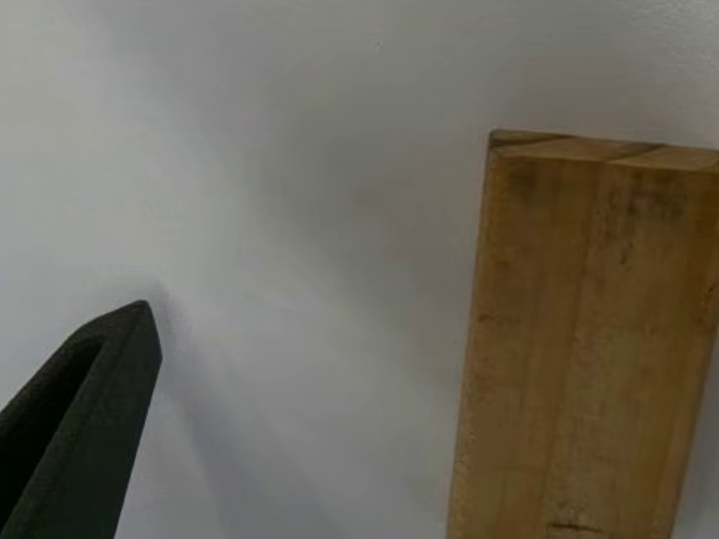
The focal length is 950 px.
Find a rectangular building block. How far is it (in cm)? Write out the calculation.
Location: (593, 369)
Endpoints: (465, 357), (707, 382)
Size in the image = √((707 − 465)² + (382 − 357)²) = 243 px
True size ≈ 2.9 cm
Depth = focal length × true size / size in the image = 950 × 2.9 / 243 = 11.3 cm
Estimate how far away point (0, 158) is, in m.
0.12
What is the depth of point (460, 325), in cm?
12.8
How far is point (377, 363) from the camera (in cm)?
13.1
